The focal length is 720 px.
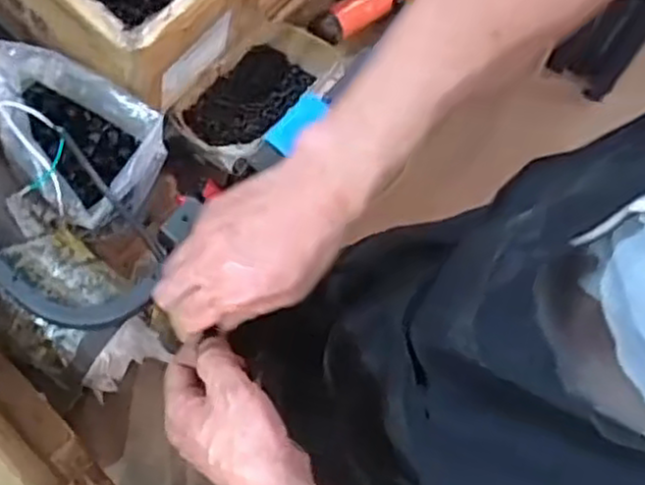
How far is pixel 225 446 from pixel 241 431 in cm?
1.6

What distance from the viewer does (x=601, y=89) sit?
1652 millimetres

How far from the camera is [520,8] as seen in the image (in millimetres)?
438

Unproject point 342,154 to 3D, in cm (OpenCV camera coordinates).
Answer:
(0.7, -5.2, 46.2)

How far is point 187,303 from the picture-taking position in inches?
18.79

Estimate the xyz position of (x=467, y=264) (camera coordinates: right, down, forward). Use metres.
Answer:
(0.076, 0.015, 0.437)

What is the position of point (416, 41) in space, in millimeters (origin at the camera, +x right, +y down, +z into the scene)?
(49, -115, 459)

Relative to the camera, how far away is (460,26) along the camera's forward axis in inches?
17.64

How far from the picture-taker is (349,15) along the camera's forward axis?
0.91 meters

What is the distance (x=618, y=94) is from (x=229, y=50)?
1.09 metres

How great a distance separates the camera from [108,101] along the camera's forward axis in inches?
26.33

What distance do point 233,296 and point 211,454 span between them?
0.11 meters

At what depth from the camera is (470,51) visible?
44.6cm

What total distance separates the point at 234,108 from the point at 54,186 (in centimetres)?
27.0

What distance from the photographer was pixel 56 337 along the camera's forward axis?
0.53 m

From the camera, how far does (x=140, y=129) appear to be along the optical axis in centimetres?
67.5
